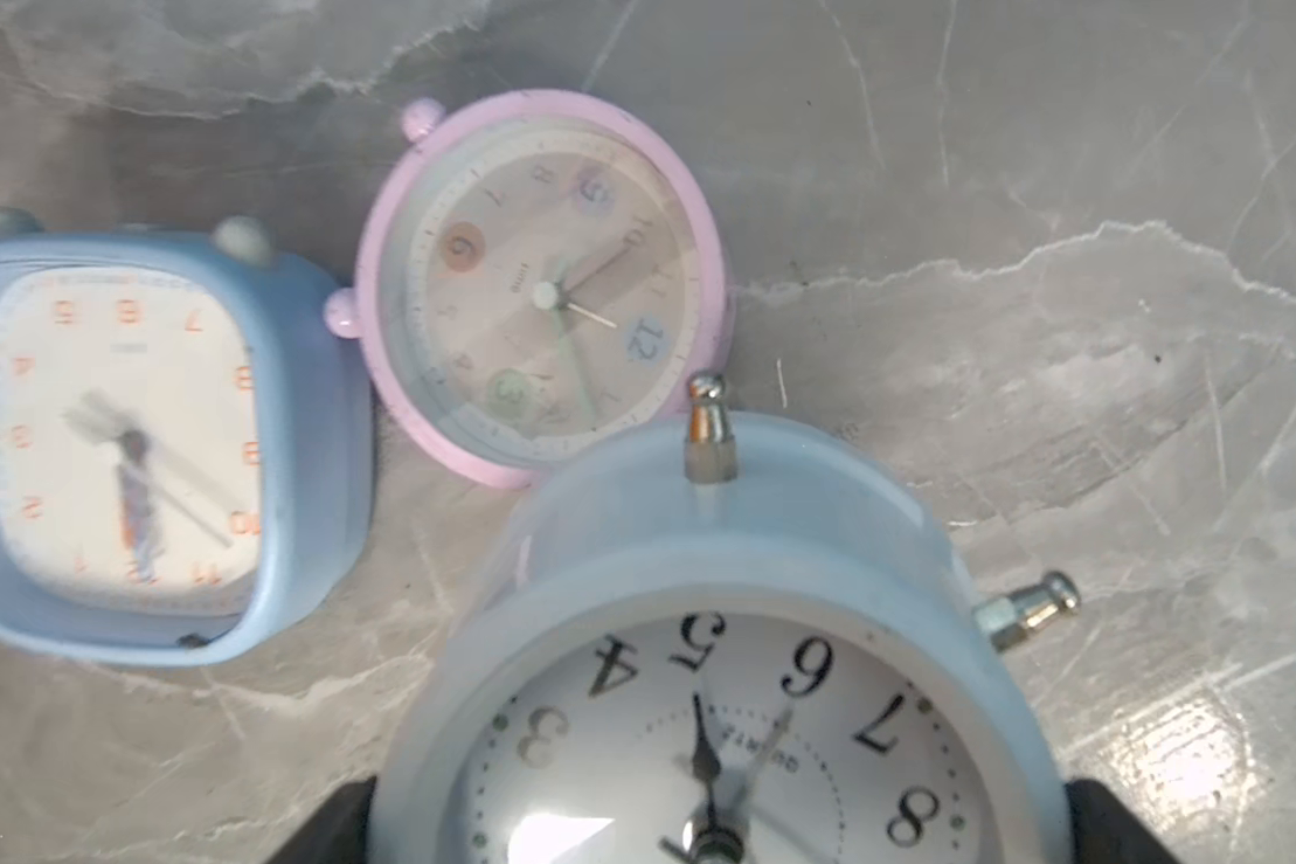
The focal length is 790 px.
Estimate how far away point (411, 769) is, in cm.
8.7
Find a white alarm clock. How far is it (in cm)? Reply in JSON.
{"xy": [726, 836], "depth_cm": 9.8}
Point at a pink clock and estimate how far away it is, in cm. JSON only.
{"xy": [531, 310], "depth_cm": 18.6}
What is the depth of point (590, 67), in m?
0.209
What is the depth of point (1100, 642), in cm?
19.6
